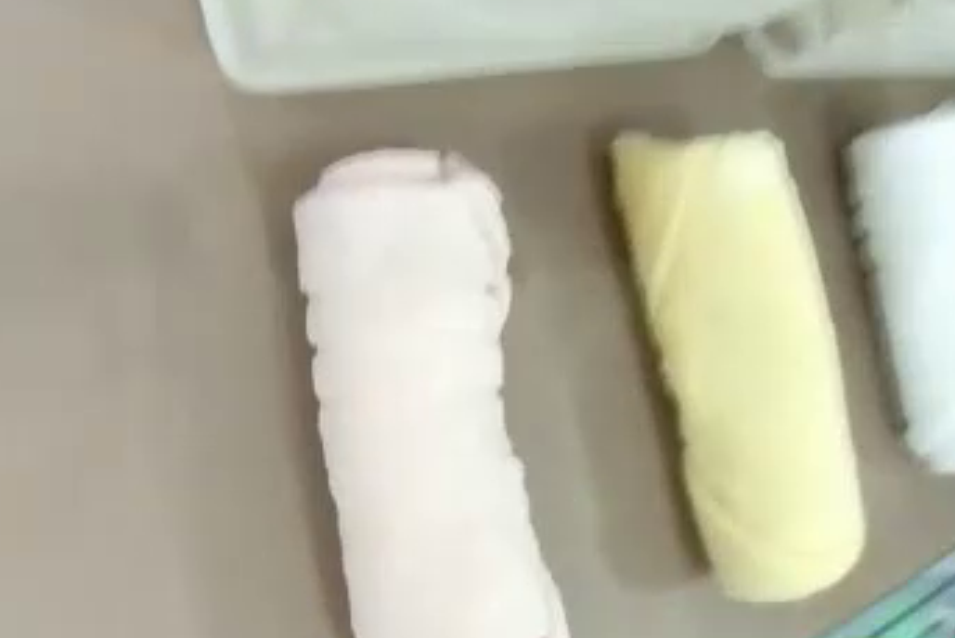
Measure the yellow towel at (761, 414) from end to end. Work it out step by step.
True span ≈ 20.7 cm
Edge pixels: (695, 140), (806, 595)
Span in pixels = √((806 − 695)² + (595 − 140)²) = 468 px
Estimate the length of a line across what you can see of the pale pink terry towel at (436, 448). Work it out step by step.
True span ≈ 6.4 cm
Edge pixels: (325, 466), (507, 438)
Span in pixels = √((507 − 325)² + (466 − 438)²) = 184 px
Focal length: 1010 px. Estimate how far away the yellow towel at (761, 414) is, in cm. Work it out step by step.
Distance = focal length × true span / span in pixels = 1010 × 20.7 / 468 = 44.7 cm
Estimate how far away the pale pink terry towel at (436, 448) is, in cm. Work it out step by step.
Distance = focal length × true span / span in pixels = 1010 × 6.4 / 184 = 35.1 cm
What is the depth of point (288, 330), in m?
0.38
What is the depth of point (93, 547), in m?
0.33
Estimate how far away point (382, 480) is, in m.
0.34
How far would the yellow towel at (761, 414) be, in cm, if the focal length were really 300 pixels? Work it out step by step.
Distance = focal length × true span / span in pixels = 300 × 20.7 / 468 = 13.3 cm
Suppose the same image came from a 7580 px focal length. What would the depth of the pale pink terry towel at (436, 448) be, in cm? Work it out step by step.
Distance = focal length × true span / span in pixels = 7580 × 6.4 / 184 = 263.7 cm
